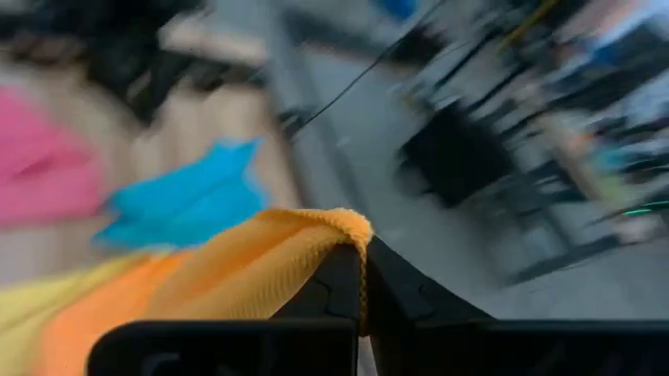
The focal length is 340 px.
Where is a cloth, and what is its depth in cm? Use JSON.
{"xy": [178, 208], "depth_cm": 53.4}
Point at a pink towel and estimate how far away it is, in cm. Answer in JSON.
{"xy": [49, 165], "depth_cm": 46.5}
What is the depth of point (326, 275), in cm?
7.6
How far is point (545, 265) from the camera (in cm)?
255.2
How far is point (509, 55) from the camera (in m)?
2.724
